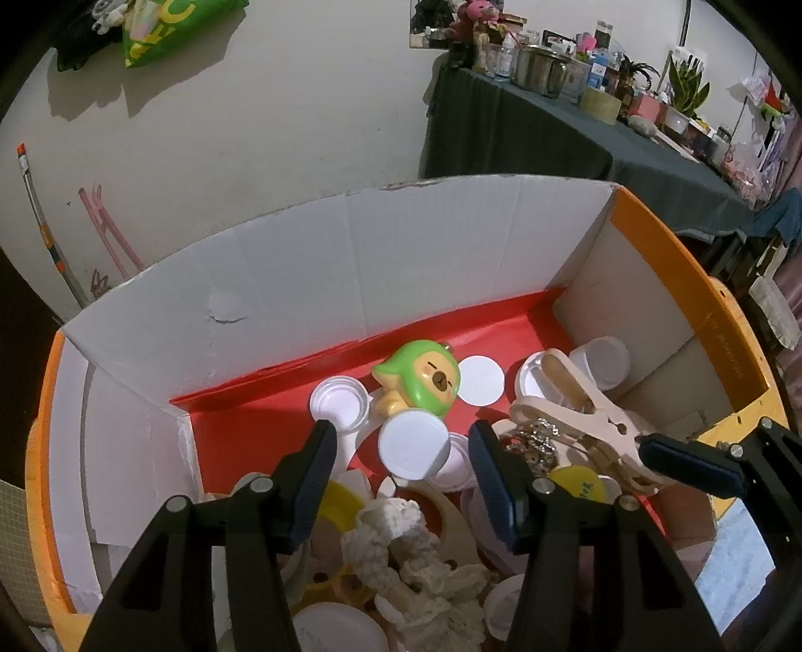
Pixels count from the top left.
Edge to edge, the large round white plastic cap at x=413, y=440 spans 3.0 cm.
From where the picture was taken, the large round white plastic cap at x=413, y=440 is about 12.5 cm away.
